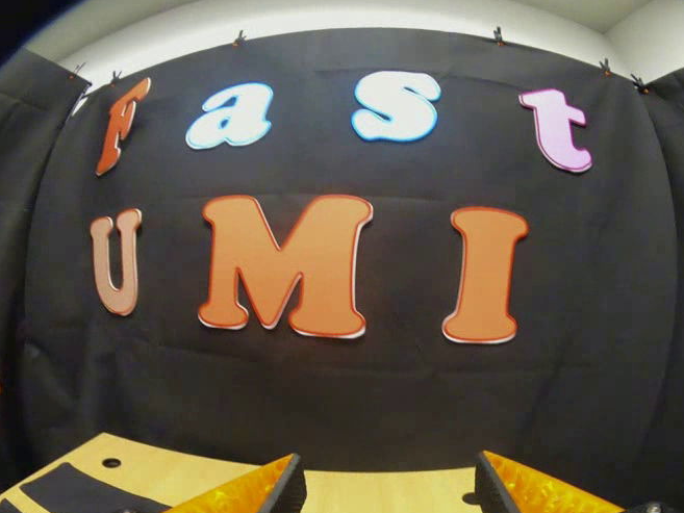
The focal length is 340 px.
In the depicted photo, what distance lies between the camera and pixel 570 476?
20.49 inches

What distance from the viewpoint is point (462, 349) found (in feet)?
1.978

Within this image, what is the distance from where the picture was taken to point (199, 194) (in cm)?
72.6

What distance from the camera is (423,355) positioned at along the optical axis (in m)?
0.607

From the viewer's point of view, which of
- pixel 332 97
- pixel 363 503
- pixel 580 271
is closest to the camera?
pixel 363 503

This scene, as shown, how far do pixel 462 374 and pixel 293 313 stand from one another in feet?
1.199

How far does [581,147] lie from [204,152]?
0.948 m

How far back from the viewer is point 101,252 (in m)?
0.747

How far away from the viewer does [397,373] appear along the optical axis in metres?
0.605

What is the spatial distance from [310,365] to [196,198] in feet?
1.644

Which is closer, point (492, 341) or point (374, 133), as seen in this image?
point (492, 341)

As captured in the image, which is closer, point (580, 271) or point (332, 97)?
point (580, 271)

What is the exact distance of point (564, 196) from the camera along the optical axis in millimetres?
646

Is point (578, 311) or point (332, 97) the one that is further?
point (332, 97)

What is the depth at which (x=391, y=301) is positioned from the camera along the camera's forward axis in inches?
24.85

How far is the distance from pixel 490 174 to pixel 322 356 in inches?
22.33

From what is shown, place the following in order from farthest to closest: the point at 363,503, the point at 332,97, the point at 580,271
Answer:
the point at 332,97
the point at 580,271
the point at 363,503

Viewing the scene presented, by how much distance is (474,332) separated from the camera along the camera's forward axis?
59.9 cm

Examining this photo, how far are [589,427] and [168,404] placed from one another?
103.9cm

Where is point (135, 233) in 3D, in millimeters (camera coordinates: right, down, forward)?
(-525, -90, 737)

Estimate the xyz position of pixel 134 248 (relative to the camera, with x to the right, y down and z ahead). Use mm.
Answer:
(-521, -48, 726)

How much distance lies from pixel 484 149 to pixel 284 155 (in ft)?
1.466

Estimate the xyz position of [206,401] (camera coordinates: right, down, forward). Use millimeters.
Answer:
(-315, 347, 639)
